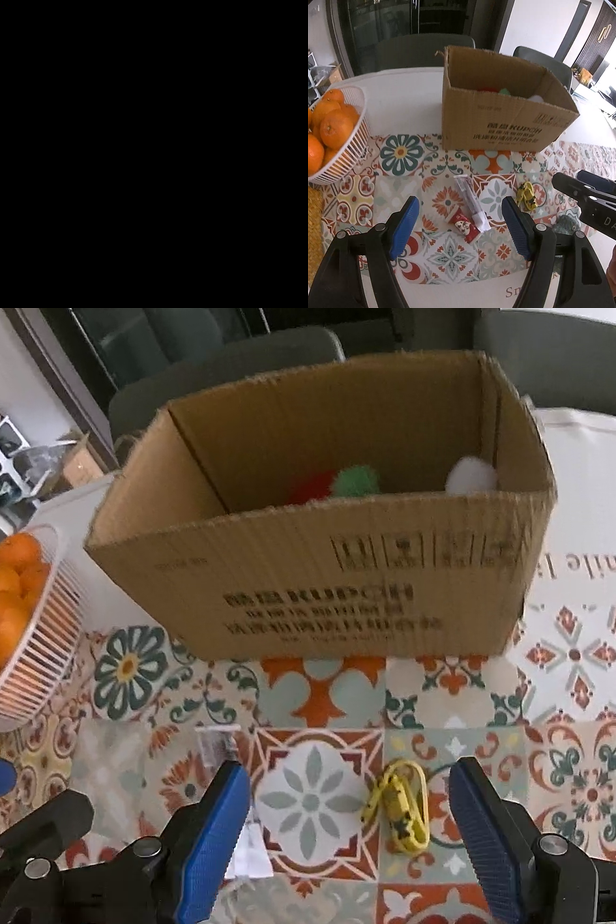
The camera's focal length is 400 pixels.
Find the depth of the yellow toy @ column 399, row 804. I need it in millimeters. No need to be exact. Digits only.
201
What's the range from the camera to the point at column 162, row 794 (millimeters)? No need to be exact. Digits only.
268
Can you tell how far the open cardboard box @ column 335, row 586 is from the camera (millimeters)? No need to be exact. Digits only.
200
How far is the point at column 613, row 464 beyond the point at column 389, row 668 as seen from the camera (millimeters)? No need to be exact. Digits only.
48
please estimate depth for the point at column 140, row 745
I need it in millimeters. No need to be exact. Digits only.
295
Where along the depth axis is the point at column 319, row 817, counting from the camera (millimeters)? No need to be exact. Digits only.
231
